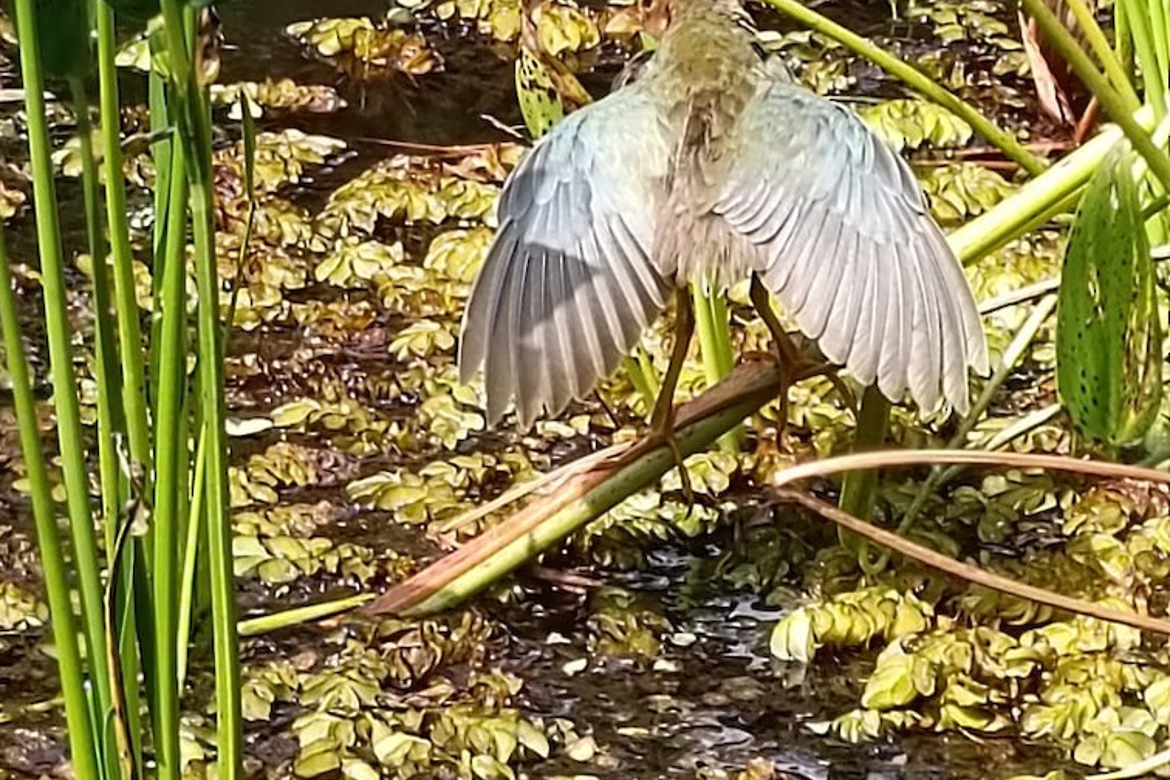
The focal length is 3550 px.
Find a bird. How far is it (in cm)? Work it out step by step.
Pixel: (715, 228)
Edge pixels: (496, 217), (946, 239)
Size in pixels = √((946 - 496)² + (239 - 217)²) = 451 px
True size ≈ 19.6 cm
Depth = focal length × true size / size in pixels = 3550 × 19.6 / 451 = 154.3 cm
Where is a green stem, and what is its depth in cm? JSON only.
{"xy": [67, 618], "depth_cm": 121.8}
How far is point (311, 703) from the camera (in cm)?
156.6
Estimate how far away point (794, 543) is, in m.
1.693
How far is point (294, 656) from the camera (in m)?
1.612
